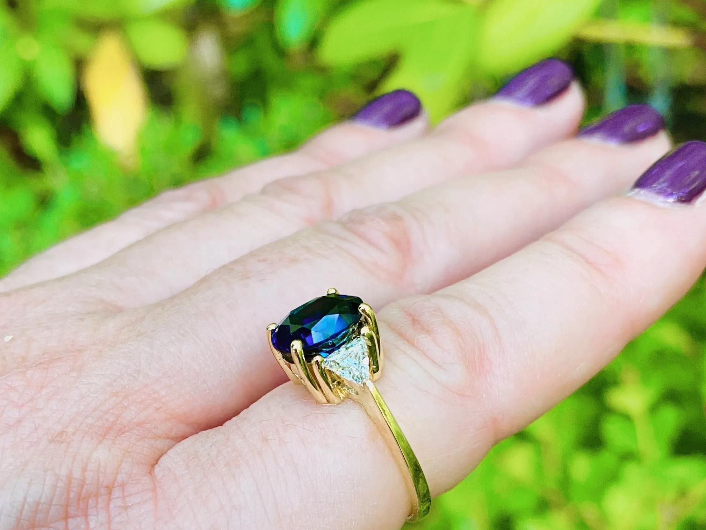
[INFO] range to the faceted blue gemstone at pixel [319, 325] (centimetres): 9.9
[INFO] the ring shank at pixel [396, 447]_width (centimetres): 0.2
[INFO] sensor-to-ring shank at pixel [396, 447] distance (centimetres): 9.9
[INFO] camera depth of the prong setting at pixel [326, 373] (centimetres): 10.0
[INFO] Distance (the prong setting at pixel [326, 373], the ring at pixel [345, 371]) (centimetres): 0.2
